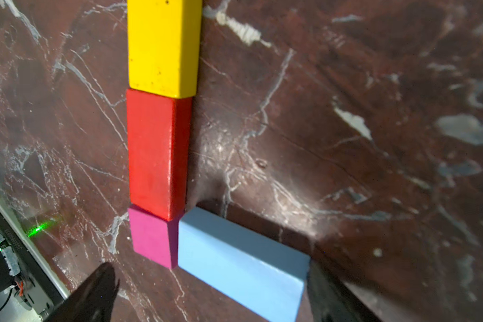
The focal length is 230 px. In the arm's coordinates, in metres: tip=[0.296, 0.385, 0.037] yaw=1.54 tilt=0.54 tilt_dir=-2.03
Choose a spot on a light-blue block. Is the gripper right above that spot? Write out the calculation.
Light-blue block: pixel (241, 274)
Spot straight below the gripper: (223, 255)
Offset right in the picture ≈ 0.009 m
Offset up in the picture ≈ -0.006 m
Picture right, in the arm's axes = (cos(yaw), sin(yaw)) = (cos(1.54), sin(1.54)) = (0.031, 1.000)
Picture up, in the arm's axes = (-sin(yaw), cos(yaw)) = (-1.000, 0.031)
Move = offset right * picture right + offset up * picture up = 0.009 * (0.031, 1.000) + (-0.006) * (-1.000, 0.031) = (0.006, 0.009) m
Target = tip + move = (0.296, 0.385) + (0.006, 0.009) = (0.302, 0.394) m
Length of the move = sqrt(0.006^2 + 0.009^2) = 0.011 m
Lined up (within 0.02 m)? 0.011 < 0.02, so yes
